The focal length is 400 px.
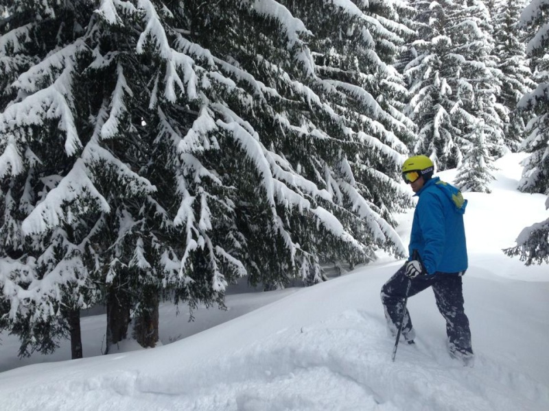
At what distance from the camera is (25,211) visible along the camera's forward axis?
564 cm

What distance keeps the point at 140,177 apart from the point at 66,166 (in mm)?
1439

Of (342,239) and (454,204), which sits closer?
(454,204)

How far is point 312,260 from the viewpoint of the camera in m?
7.33

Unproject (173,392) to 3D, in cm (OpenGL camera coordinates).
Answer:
(-89, -166, -350)

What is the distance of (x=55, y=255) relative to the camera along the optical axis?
5.67 meters

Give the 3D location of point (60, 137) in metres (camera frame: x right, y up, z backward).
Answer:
(-2.83, 0.91, -5.25)

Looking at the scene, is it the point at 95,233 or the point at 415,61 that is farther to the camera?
the point at 415,61

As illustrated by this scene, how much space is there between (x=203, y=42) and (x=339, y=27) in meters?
2.22

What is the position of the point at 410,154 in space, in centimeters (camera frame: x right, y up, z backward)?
(906, 340, -2634)

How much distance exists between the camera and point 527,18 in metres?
5.54

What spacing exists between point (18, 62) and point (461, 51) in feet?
80.2

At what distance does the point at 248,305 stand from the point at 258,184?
4004 millimetres

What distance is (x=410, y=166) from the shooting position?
3.68 m

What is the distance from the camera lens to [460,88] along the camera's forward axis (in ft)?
75.6

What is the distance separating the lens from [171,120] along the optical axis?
6.07 m

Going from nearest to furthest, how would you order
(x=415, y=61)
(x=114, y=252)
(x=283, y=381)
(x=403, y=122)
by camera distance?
(x=283, y=381), (x=114, y=252), (x=403, y=122), (x=415, y=61)

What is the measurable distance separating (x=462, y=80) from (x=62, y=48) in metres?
22.7

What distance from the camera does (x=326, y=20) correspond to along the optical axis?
614 centimetres

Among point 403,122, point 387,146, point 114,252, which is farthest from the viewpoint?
point 403,122

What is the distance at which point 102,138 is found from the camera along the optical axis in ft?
16.7

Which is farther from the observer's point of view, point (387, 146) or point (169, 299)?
point (387, 146)

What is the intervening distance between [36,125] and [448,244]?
4956mm
